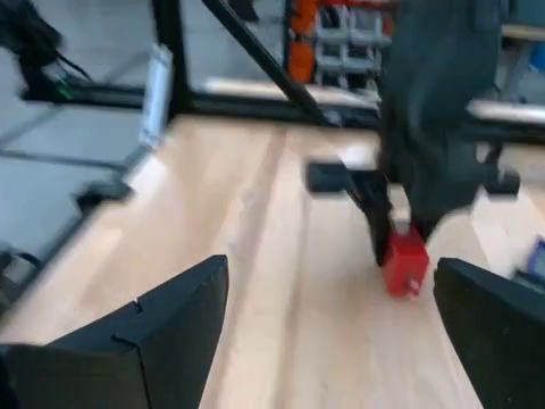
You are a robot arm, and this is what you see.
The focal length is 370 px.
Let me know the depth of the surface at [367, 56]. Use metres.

2.012 m.

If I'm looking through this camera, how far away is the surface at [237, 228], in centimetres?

39.3 cm.

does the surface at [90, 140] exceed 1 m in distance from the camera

Yes.

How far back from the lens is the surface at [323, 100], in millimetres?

641 mm.

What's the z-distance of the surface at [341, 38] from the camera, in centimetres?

199.9 cm.

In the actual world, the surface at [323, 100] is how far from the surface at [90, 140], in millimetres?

1954 mm.

